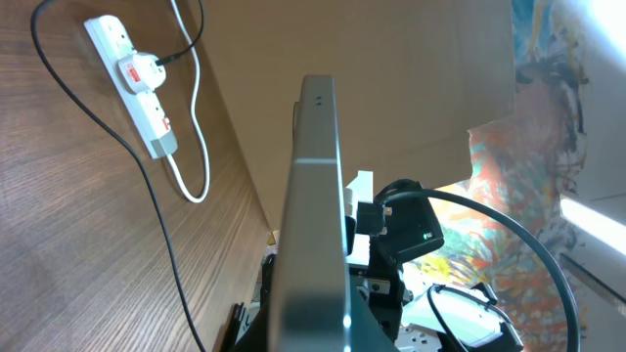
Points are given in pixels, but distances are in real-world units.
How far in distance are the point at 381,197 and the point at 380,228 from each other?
91 millimetres

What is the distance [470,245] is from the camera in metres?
2.833

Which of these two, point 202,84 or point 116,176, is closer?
point 116,176

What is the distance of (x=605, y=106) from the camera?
246.5 centimetres

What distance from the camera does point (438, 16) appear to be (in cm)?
79.6

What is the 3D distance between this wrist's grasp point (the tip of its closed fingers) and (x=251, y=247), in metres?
0.752

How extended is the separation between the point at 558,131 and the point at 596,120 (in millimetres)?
281

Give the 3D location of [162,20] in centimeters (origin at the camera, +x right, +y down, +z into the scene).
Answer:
(-30.2, -31.4, 62.8)

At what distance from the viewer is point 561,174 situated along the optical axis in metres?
2.665

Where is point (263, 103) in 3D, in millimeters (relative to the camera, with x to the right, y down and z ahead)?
(-137, -202, 870)

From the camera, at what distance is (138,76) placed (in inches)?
16.48

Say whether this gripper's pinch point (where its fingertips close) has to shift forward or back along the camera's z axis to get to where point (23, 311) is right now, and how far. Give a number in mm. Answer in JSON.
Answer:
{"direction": "forward", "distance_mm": 163}

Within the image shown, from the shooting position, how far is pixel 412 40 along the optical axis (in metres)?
0.815

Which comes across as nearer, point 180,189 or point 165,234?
point 165,234

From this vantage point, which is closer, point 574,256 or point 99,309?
point 99,309

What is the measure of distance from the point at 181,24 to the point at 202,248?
0.498 metres

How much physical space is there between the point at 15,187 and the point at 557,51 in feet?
10.086

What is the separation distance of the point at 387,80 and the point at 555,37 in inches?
89.40

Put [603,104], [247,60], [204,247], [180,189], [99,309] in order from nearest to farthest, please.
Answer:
[99,309], [180,189], [204,247], [247,60], [603,104]

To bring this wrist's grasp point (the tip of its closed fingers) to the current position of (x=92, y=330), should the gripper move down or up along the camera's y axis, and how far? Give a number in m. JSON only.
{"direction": "down", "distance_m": 0.120}

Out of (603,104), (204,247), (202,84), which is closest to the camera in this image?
(204,247)

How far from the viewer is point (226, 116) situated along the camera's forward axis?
0.858 metres

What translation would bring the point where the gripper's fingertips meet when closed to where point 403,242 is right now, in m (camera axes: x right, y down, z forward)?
(0.080, 0.024, 0.183)

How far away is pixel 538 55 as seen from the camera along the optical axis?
2350 millimetres

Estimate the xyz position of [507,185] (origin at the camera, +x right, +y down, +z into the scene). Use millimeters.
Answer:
(1658, 72, 2697)

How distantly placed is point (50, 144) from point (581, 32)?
3130mm

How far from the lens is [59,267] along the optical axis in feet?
0.972
